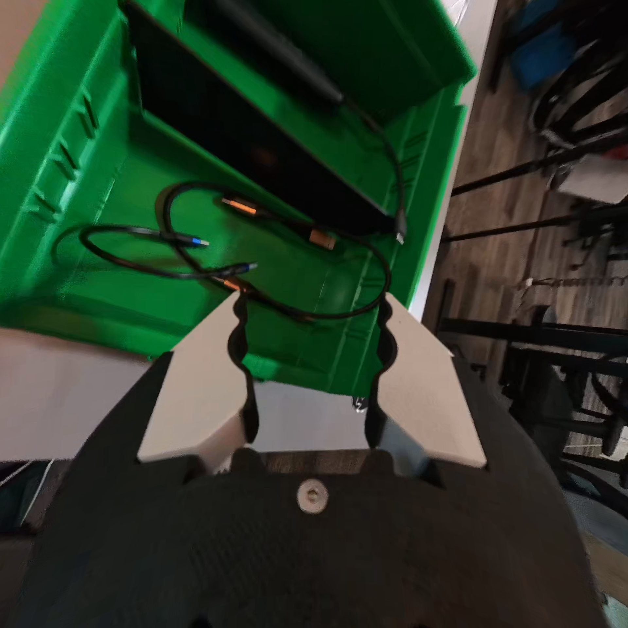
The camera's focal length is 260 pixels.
When you look at this photo, can you tell me which of the two, the spot at pixel column 120, row 447 or the spot at pixel column 535, row 213, is positioned farther away from the camera that took it? -> The spot at pixel column 535, row 213.
Compute the depth difference, the spot at pixel column 537, row 58 minus the spot at pixel column 73, row 233. (in inches) -> Just about 62.9 inches.
distance from camera to the spot at pixel column 249, row 162, in inches? -> Somewhere near 7.6 inches.
Say whether the spot at pixel column 18, row 97 sits closer to the lens than the spot at pixel column 537, row 48 does. -> Yes
What's the distance between the spot at pixel column 120, row 447 and the spot at pixel column 249, row 162, in inches? -> About 7.7 inches, straight-line.
How far apart, point to point, are the spot at pixel column 537, row 48 and the spot at pixel column 537, row 58, in inches? -> It's about 2.3 inches.
